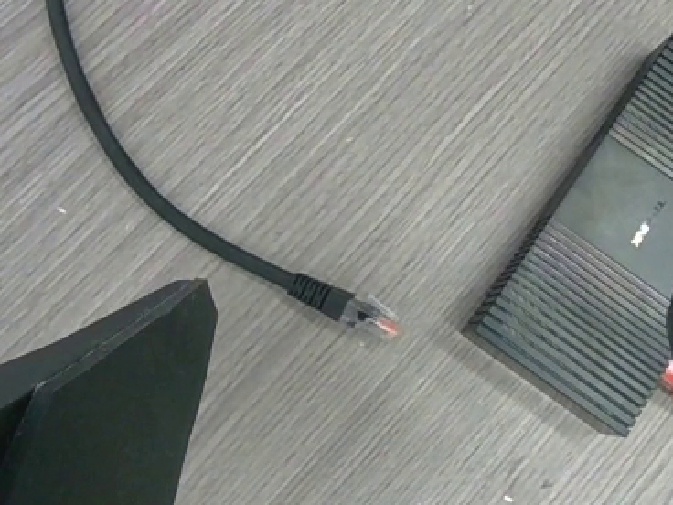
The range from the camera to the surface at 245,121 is 30.9 cm.
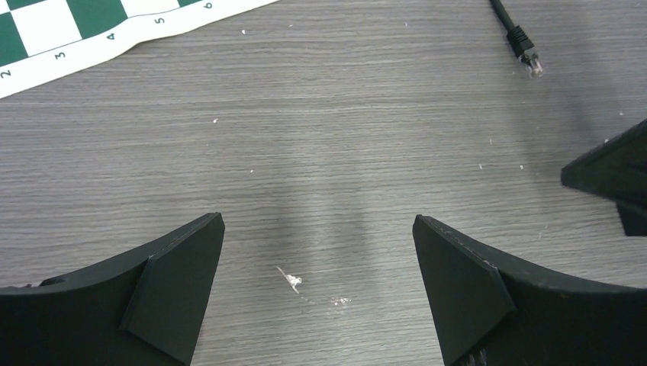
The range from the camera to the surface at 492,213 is 25.1 cm.
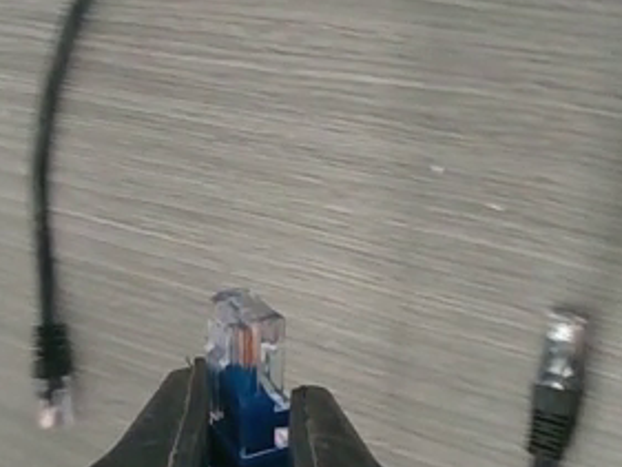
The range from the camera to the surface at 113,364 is 38.3 cm.
